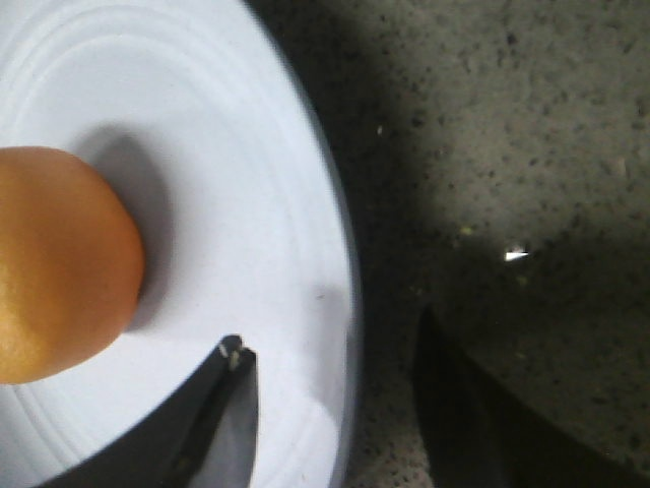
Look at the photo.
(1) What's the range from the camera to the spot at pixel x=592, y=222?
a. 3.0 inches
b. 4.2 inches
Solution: b
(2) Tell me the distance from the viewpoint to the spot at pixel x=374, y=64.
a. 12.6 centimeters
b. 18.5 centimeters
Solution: a
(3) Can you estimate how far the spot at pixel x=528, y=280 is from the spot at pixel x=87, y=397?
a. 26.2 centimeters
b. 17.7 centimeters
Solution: b
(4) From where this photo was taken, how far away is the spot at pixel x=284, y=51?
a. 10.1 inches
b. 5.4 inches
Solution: b
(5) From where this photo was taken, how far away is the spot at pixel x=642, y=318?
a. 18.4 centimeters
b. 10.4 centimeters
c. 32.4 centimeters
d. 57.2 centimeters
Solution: b
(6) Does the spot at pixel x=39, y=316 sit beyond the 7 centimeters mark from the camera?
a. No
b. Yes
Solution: b
